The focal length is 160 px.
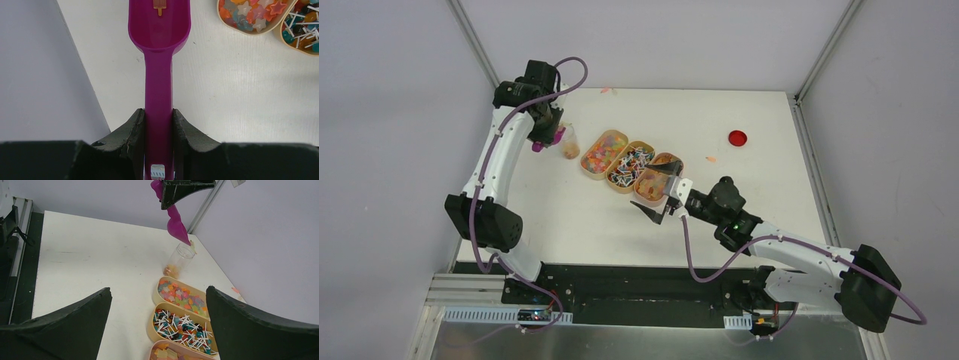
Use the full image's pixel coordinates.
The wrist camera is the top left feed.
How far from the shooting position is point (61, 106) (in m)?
0.432

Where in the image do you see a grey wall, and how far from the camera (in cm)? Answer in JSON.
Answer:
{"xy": [37, 74], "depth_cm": 37.8}

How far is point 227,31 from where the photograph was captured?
1.014ft

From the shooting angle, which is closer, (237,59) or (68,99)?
(237,59)

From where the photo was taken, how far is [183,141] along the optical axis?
75 mm

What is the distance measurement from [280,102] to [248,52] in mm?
132

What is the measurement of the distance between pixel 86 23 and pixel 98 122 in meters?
0.315

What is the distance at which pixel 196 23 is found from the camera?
316 mm

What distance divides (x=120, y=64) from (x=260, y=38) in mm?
305

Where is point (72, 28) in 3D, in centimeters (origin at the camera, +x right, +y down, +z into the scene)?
(-21.9, -15.5, 39.6)

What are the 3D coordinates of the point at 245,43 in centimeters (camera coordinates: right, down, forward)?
(16.0, -9.2, 31.0)

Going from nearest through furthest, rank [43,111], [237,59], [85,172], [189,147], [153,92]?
[85,172] → [189,147] → [153,92] → [237,59] → [43,111]

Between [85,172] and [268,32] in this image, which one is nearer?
[85,172]

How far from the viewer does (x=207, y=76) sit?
361 millimetres

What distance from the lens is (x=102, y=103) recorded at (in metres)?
0.487

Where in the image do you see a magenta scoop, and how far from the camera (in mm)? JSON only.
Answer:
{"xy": [159, 56], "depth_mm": 136}

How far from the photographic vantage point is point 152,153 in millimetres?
120

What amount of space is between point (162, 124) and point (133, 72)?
0.996 feet

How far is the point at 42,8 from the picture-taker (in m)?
0.388
